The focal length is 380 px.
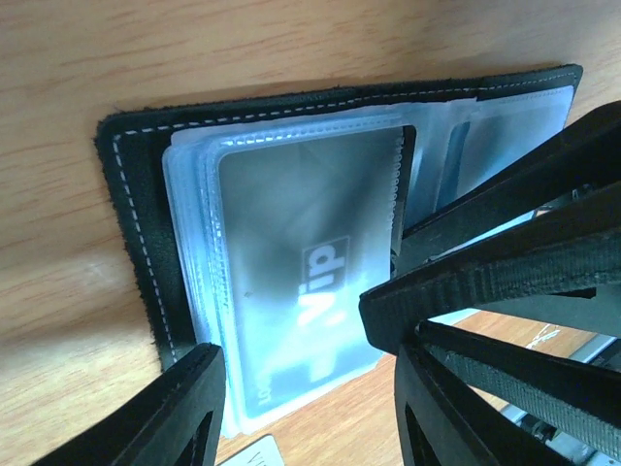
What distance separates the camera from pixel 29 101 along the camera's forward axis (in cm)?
6.3

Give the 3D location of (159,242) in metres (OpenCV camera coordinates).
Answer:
(-0.033, 0.003, 0.084)

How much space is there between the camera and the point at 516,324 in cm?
23.0

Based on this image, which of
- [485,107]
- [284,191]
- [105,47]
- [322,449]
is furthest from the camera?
[322,449]

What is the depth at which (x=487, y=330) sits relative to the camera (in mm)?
211

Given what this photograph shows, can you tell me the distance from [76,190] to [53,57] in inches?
0.94

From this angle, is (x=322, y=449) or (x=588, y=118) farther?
(x=322, y=449)

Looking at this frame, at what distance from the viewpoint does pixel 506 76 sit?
11.5cm

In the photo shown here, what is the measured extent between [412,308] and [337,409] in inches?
3.89

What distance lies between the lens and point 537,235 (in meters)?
0.071

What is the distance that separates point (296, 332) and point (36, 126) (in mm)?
78

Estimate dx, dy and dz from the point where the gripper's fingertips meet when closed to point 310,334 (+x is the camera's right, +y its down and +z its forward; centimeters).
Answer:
(0.0, -0.3, 1.7)

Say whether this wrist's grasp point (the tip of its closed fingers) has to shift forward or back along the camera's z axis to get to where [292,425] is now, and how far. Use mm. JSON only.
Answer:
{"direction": "forward", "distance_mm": 58}

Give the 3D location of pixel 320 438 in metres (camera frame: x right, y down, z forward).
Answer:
(0.006, 0.094, 0.170)

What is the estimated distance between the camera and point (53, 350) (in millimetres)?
86

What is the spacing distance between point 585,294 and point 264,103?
106mm

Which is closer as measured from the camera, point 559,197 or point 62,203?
point 62,203

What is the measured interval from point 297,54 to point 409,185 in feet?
0.153

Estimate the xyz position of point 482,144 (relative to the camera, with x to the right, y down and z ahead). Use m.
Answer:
(0.053, -0.026, 0.114)

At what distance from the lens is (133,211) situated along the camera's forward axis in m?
0.078

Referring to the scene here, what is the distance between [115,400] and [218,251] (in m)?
0.055

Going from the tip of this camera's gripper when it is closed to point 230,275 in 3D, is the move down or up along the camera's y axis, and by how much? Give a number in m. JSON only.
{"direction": "up", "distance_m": 0.023}

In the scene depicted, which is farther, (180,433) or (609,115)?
(609,115)

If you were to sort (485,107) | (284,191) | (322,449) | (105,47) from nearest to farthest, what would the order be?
1. (105,47)
2. (284,191)
3. (485,107)
4. (322,449)

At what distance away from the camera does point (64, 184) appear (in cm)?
7.2

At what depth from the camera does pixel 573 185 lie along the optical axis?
99mm

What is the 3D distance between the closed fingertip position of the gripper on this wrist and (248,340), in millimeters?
18
